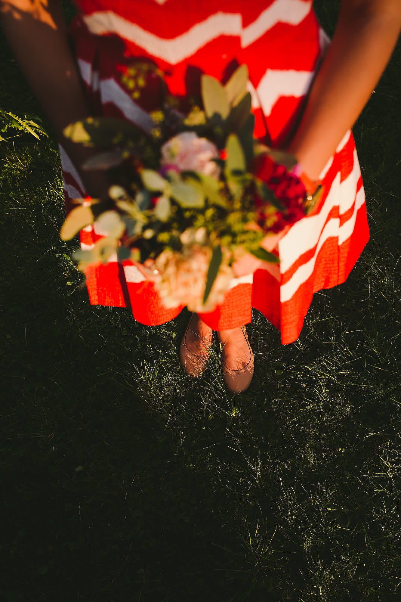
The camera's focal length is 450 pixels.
1. Report the longest visible dimension of the pointed green leaf at (105, 130). In centimetres, please. A rough figure will do. Just the number.
11
2. the pair of ballet flat at (228, 374), width
In centimetres, please. A rough figure will do. Just the number.
20
3. What's the pointed green leaf at (105, 130)'s width? In centimetres, please. A rough figure will do. Just the number.
4
4. Can you estimate how wide the nude ballet flat at (241, 374) actually is? In centimetres, please. A rough figure will do. Just the number.
8
5. Width across the cream colored flower at (190, 278), please. In centimetres, please. A rough figure will do. Just the number.
9
6. Say which is nearer to the lens: the nude ballet flat at (241, 374) or the pointed green leaf at (105, 130).
pointed green leaf
